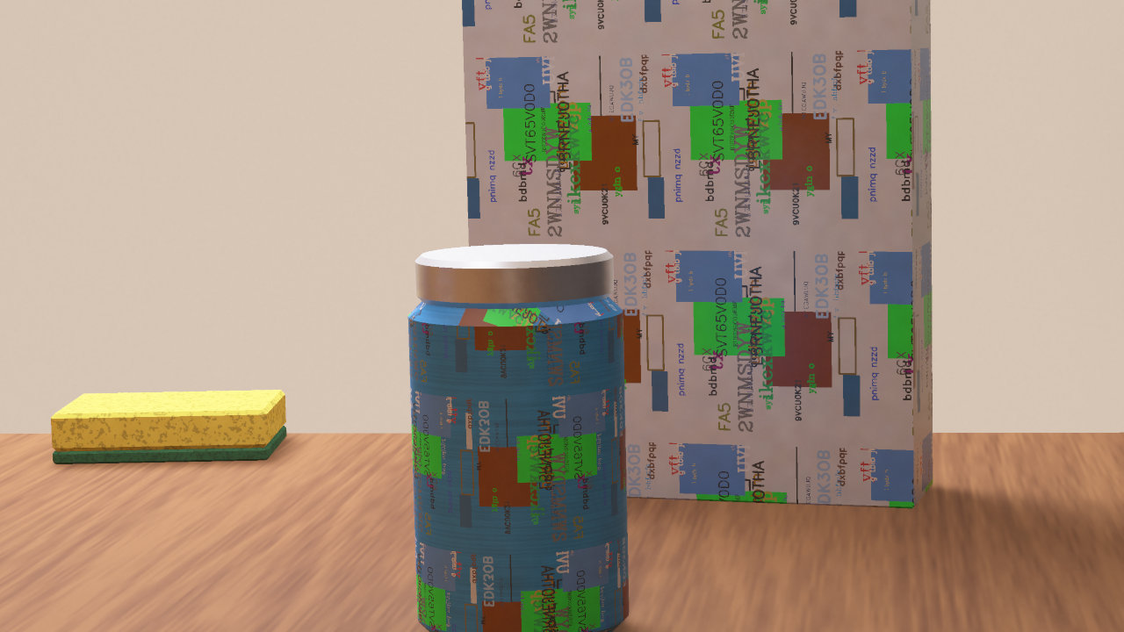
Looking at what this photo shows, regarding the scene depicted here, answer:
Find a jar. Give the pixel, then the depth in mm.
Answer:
(519, 440), 754 mm

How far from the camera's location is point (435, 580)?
2.537 feet

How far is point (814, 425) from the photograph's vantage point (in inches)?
39.04

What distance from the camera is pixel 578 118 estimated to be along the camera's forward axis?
1006 millimetres

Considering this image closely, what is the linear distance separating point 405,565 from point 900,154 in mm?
262

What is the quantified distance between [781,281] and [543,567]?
265mm

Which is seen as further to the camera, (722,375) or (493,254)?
(722,375)

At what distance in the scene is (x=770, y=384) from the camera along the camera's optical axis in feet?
3.265

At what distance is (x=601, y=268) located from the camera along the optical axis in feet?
2.518

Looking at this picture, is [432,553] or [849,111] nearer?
[432,553]

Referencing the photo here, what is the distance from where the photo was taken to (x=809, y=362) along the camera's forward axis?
3.245ft

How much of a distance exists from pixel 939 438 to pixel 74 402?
1.381ft

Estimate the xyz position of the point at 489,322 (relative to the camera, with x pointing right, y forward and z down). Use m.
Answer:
(-0.023, 0.752, 0.002)

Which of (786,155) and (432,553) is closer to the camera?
(432,553)

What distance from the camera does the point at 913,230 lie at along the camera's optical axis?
38.31 inches

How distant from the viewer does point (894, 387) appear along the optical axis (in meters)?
0.980

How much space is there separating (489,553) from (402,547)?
0.585 feet

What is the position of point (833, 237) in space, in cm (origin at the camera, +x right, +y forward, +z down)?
(11.2, 98.0, -3.2)
